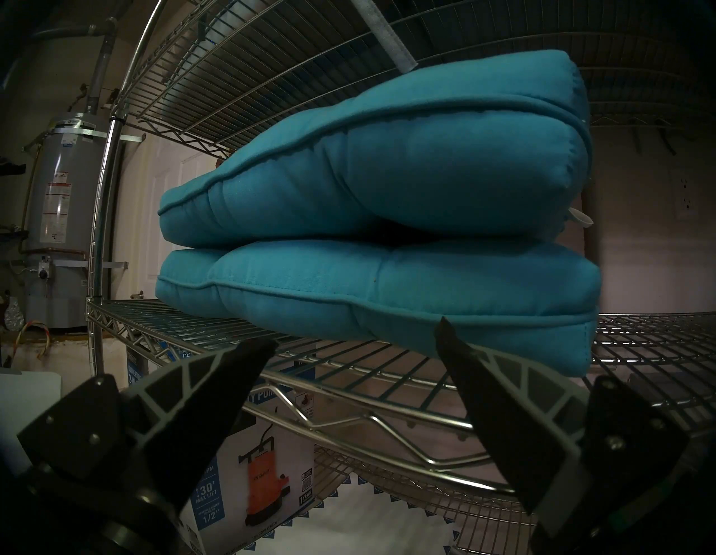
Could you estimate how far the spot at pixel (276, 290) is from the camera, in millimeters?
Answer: 210 mm from the camera.
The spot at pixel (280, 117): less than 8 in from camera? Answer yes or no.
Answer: no
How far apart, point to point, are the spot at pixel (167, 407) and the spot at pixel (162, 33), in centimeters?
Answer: Looks like 309.2 cm.
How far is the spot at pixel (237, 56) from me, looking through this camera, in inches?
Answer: 13.0 in, roughly.
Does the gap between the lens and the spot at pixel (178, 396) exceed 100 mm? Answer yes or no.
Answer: no
